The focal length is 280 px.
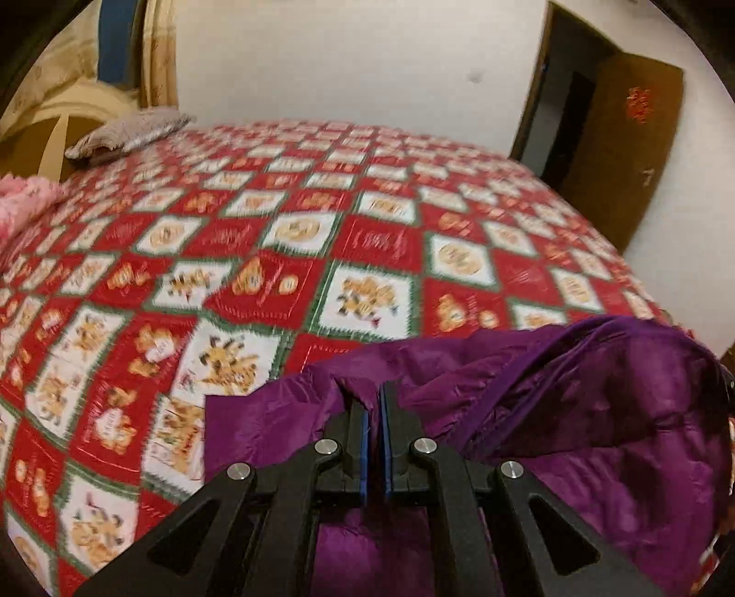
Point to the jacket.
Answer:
(574, 413)

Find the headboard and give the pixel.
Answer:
(51, 133)

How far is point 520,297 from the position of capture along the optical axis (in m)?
0.288

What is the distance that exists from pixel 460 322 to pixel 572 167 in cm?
291.9

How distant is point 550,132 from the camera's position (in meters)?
2.771

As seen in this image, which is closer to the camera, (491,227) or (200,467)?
(200,467)

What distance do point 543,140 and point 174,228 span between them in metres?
4.455

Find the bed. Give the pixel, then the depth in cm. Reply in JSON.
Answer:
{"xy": [368, 239], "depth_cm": 31.2}

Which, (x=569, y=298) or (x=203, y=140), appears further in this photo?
(x=203, y=140)

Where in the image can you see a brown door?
(630, 152)

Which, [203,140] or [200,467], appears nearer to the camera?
[200,467]

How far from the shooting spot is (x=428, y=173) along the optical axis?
0.561 metres

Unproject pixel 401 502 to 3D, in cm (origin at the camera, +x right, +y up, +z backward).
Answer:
(0.8, -5.0, -6.3)

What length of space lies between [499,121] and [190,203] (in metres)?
2.217

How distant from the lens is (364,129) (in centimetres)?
94.9

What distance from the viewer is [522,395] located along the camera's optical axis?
0.406 feet

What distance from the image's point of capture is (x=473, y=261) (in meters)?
0.321

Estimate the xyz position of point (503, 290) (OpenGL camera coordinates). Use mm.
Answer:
(150, 29, -292)

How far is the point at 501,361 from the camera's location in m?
0.138

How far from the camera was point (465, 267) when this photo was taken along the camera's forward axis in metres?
0.307

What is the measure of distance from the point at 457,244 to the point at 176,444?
13.97 inches

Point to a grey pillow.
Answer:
(129, 133)
